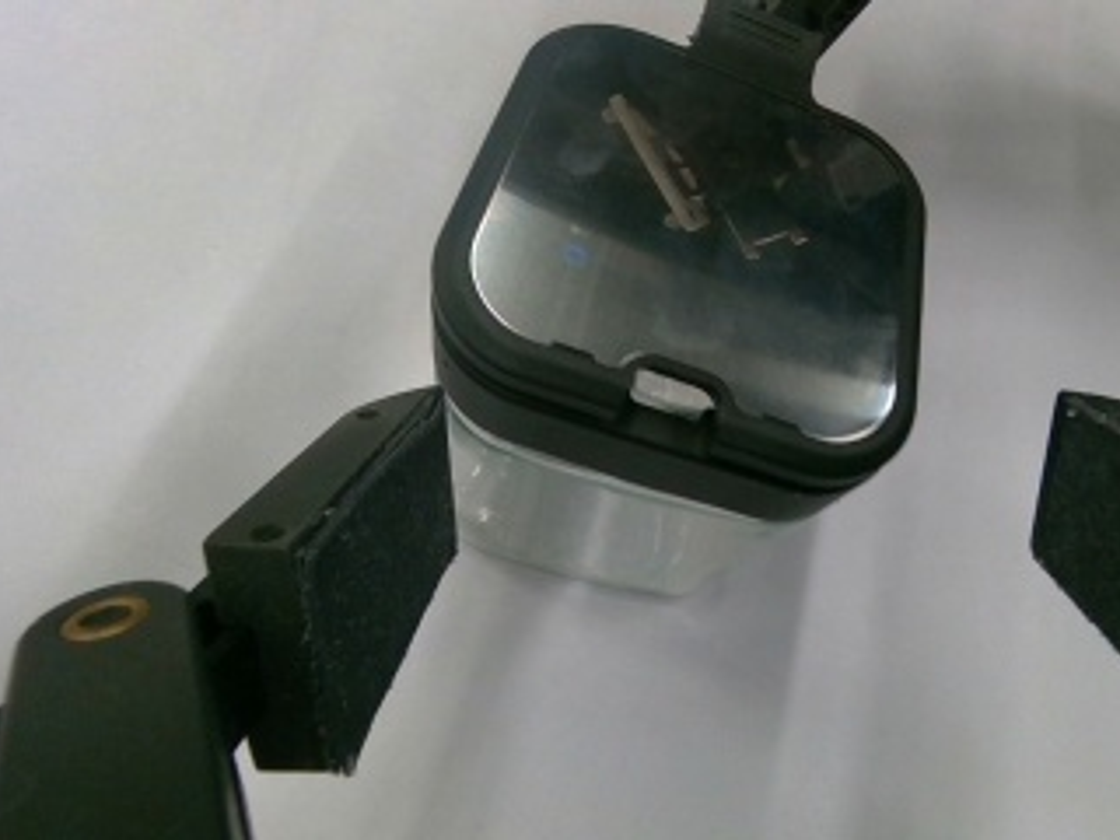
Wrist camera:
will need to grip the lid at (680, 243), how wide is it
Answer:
0.072 metres
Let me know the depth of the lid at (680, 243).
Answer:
0.117 metres
